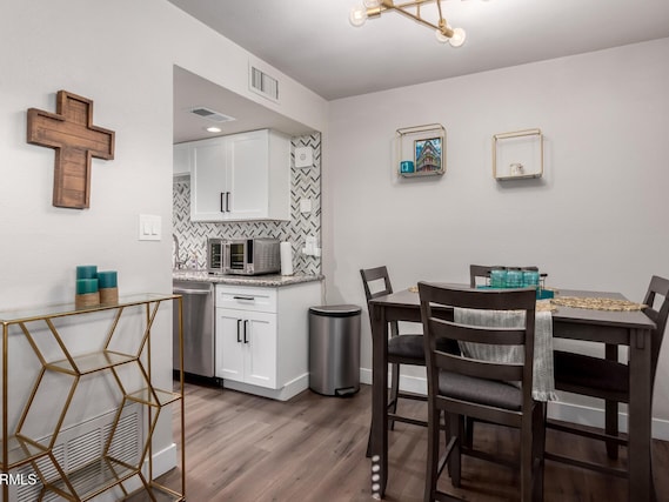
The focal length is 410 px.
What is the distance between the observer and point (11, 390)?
1.54m

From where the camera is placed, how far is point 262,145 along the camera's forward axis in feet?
11.8

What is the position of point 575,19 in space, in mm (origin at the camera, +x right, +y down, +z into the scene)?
(1390, -1336, 2413)

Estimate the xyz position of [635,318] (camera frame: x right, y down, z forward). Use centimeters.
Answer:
(122, 27, 170)

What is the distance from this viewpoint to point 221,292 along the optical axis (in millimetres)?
3328

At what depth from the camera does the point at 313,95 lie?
354cm

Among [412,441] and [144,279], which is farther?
[412,441]

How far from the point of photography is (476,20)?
2.43 m

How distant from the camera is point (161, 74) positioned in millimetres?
2154

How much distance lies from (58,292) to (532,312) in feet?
6.08

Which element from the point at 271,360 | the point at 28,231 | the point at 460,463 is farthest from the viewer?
the point at 271,360

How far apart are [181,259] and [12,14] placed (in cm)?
315

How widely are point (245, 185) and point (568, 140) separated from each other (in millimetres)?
2558

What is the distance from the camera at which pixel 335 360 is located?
3278 millimetres

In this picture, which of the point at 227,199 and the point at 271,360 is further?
the point at 227,199

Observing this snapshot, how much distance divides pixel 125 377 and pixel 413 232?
2307mm

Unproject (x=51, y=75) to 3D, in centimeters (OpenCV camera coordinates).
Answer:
(-115, -71, 167)

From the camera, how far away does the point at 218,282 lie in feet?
10.9

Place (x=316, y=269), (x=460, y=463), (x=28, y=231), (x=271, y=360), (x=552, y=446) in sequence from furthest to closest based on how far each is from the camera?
1. (x=316, y=269)
2. (x=271, y=360)
3. (x=552, y=446)
4. (x=460, y=463)
5. (x=28, y=231)

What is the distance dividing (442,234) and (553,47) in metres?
1.45

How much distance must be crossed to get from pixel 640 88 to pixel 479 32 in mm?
1126

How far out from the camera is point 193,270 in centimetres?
425

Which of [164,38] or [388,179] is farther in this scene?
[388,179]
